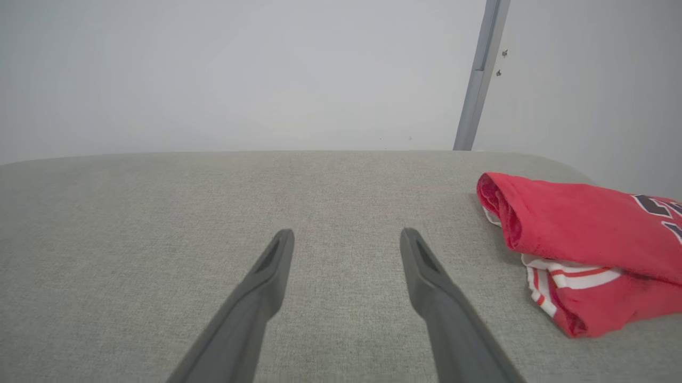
**At which pixel can you see the garment, and how far away, in inches?**
[581, 239], 8in

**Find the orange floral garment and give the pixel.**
There isn't an orange floral garment in this view.

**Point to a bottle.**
No bottle in view, so I can't say.

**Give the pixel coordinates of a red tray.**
No red tray in view, so I can't say.

